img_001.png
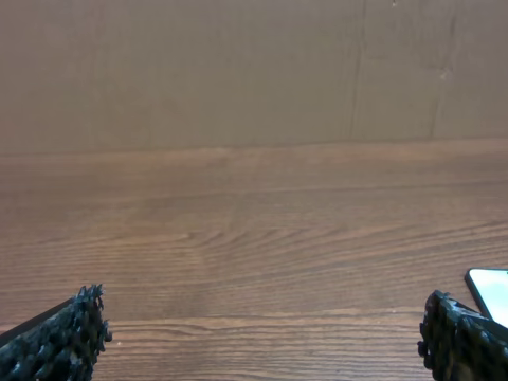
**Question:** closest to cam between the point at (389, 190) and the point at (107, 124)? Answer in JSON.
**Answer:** {"estimate": "point at (389, 190)"}

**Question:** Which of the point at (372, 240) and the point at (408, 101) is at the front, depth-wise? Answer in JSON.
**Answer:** {"estimate": "point at (372, 240)"}

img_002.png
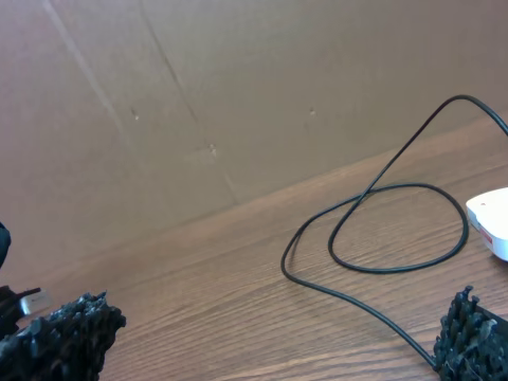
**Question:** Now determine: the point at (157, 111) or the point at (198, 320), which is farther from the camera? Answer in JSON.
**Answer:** {"estimate": "point at (157, 111)"}

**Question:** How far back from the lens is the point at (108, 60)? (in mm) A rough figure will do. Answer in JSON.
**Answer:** {"estimate_mm": 591}

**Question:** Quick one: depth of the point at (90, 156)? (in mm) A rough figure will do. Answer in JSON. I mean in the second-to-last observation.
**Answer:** {"estimate_mm": 616}

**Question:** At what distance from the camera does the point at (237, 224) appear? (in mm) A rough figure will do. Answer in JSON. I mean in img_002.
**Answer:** {"estimate_mm": 591}

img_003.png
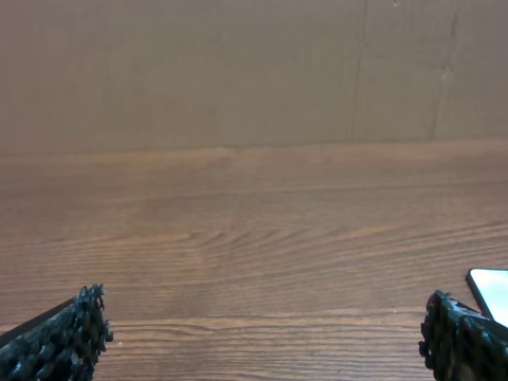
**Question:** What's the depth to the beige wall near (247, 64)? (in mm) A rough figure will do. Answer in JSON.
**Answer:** {"estimate_mm": 554}

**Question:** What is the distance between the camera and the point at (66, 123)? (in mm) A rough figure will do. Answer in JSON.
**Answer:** {"estimate_mm": 605}

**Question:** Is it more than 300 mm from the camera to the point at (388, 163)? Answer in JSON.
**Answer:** {"estimate": true}

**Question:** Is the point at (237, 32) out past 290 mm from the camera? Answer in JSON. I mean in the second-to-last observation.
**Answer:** {"estimate": true}

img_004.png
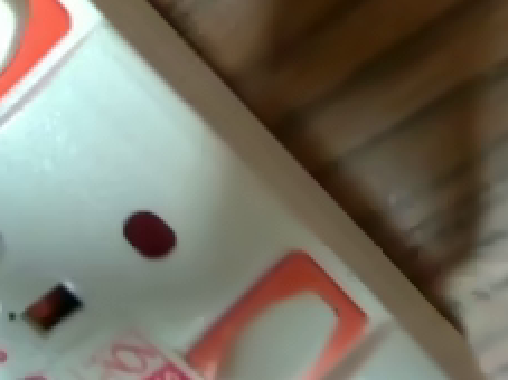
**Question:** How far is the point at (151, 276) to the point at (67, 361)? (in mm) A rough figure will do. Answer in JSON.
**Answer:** {"estimate_mm": 17}

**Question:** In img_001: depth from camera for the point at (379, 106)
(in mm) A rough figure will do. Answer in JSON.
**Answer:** {"estimate_mm": 583}

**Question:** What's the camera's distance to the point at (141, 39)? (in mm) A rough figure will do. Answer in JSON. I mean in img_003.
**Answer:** {"estimate_mm": 538}

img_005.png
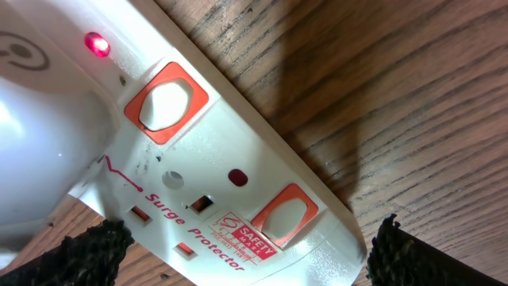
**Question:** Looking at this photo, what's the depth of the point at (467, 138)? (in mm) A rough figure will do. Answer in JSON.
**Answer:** {"estimate_mm": 95}

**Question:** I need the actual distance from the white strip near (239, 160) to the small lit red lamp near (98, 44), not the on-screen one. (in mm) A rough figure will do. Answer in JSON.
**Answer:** {"estimate_mm": 51}

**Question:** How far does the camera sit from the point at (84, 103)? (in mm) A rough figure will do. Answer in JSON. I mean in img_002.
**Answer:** {"estimate_mm": 626}

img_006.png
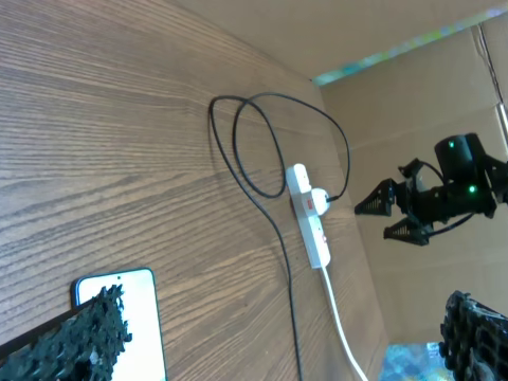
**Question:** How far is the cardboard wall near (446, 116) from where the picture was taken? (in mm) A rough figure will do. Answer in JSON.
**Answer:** {"estimate_mm": 873}

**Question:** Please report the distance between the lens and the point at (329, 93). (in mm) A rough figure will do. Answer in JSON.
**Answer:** {"estimate_mm": 1016}

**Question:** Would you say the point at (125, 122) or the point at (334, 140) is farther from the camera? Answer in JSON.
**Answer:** {"estimate": "point at (334, 140)"}

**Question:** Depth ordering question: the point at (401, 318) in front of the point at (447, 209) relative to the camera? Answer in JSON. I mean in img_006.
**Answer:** {"estimate": false}

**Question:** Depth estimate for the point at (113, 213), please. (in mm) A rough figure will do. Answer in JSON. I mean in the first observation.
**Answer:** {"estimate_mm": 452}

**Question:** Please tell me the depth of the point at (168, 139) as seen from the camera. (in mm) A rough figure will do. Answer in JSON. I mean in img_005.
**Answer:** {"estimate_mm": 78}

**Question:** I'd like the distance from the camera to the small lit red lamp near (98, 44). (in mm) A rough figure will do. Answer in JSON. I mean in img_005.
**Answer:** {"estimate_mm": 68}

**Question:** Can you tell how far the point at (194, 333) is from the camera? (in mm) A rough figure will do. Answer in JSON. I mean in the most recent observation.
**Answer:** {"estimate_mm": 378}

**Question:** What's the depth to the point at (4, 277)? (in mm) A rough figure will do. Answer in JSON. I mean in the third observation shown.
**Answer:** {"estimate_mm": 358}

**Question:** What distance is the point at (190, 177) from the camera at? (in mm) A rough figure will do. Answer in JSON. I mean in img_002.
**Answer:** {"estimate_mm": 662}

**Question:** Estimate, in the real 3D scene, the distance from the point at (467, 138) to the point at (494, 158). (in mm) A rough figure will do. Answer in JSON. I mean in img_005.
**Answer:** {"estimate_mm": 15}

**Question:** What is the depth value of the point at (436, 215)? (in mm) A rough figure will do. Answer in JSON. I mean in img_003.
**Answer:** {"estimate_mm": 408}

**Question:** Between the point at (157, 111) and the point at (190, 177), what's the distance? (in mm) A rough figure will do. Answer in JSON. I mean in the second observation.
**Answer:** {"estimate_mm": 132}

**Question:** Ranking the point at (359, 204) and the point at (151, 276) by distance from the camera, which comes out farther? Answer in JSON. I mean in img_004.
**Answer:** {"estimate": "point at (359, 204)"}

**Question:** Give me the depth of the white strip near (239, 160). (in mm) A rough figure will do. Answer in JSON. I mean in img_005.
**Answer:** {"estimate_mm": 81}

